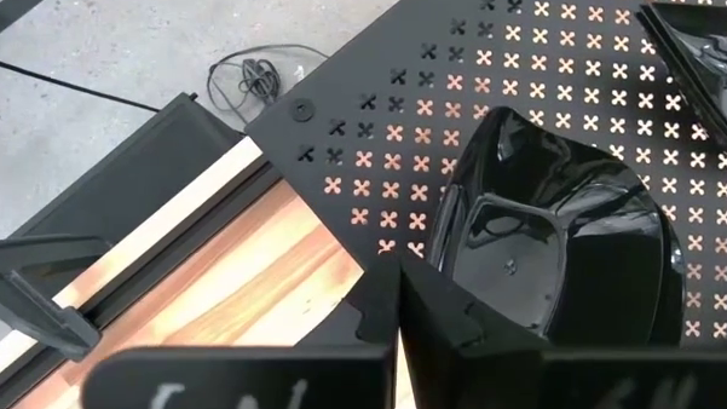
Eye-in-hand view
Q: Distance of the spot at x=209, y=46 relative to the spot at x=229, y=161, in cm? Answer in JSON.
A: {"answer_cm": 102.5}
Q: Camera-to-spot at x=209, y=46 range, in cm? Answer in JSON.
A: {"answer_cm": 113.6}
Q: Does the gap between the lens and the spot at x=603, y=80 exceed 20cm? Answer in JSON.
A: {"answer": false}
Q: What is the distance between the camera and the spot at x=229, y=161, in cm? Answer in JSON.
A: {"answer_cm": 27.6}
